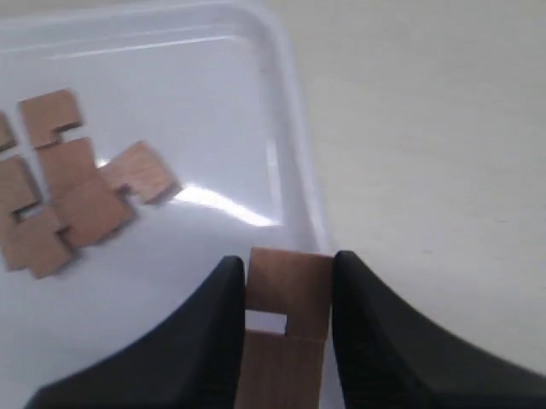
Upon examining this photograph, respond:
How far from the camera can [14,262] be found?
19.2 centimetres

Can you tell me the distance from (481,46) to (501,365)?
19.1cm

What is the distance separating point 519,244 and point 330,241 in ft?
0.286

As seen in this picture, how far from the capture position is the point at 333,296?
11.1 centimetres

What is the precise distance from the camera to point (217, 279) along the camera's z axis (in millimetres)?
100

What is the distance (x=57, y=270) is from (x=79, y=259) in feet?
0.037

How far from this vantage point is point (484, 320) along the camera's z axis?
0.191 meters

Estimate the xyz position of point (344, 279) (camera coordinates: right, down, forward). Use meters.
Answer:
(0.017, 0.022, 0.100)

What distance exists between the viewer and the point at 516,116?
0.674ft

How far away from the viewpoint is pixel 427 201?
0.199m

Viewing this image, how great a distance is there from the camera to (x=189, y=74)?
0.210 meters

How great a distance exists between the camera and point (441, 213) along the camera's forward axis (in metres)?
0.198

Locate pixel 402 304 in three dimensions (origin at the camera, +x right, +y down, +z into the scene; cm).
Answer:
(2.7, 2.4, 8.7)

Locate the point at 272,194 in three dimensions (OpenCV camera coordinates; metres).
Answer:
(0.000, 0.004, 0.200)

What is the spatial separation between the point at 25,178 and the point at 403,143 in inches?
7.06

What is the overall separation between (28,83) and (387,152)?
180 millimetres

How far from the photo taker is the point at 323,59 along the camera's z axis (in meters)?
0.210

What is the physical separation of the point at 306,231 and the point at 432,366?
0.135 meters
